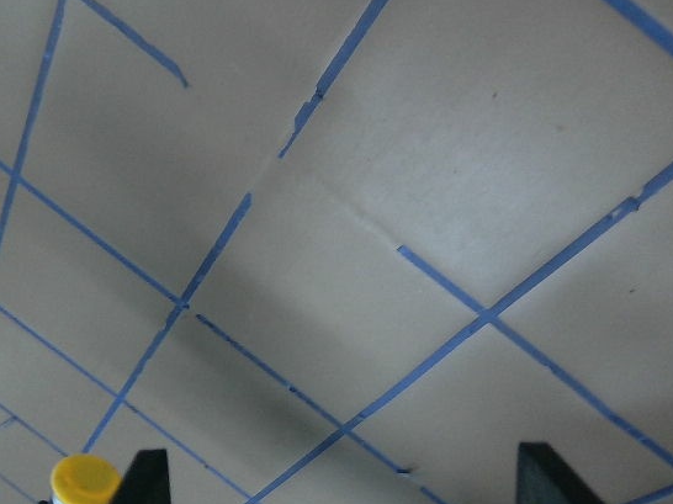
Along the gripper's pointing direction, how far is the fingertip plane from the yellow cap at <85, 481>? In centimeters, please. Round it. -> 24 centimeters
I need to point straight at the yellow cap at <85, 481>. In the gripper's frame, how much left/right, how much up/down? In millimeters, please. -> Left: 165 millimeters; down: 134 millimeters
